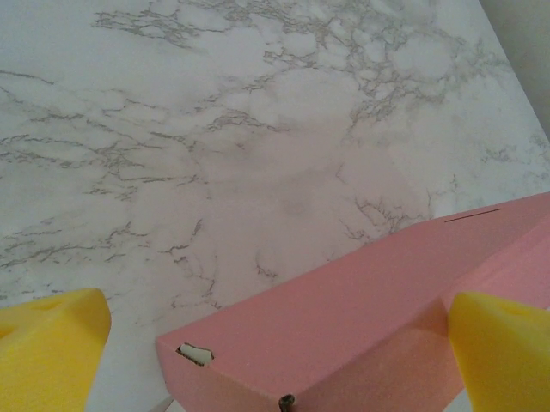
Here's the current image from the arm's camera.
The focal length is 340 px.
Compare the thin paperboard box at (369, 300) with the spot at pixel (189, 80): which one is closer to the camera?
That would be the thin paperboard box at (369, 300).

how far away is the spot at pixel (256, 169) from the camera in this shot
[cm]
23.0 centimeters, roughly.

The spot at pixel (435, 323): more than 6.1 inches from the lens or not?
No

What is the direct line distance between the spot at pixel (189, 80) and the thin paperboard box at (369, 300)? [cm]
Around 18.3 centimeters.

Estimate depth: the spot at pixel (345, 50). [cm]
About 31.4 centimeters from the camera.

